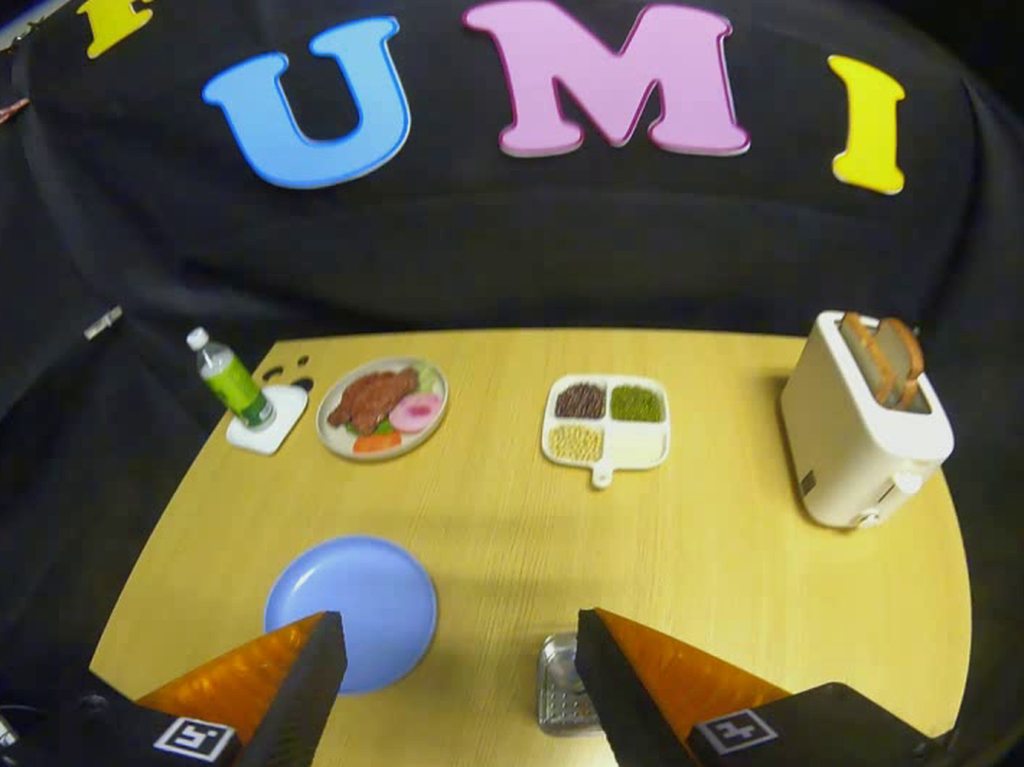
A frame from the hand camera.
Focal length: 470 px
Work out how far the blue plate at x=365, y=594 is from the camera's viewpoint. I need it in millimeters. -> Around 481 mm.
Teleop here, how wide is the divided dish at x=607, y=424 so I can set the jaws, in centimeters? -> About 16.0 cm.
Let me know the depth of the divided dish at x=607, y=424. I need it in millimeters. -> Somewhere near 566 mm.
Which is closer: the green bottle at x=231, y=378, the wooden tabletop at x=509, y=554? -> the wooden tabletop
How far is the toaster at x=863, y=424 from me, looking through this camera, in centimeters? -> Estimated at 30.8 cm.
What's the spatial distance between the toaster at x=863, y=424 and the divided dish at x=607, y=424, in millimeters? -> approx 312 mm
